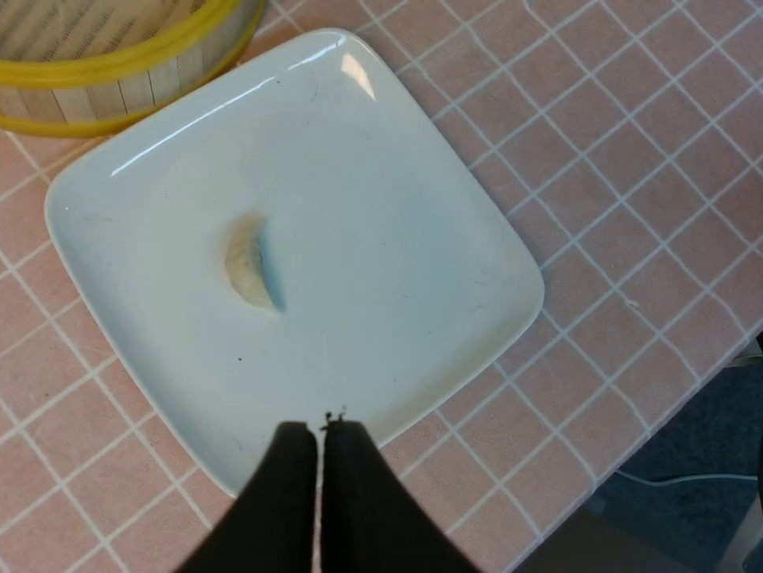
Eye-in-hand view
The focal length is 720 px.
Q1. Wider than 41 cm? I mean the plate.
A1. No.

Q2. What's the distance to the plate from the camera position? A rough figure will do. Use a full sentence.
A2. The distance from the camera to the plate comes out to 46 cm.

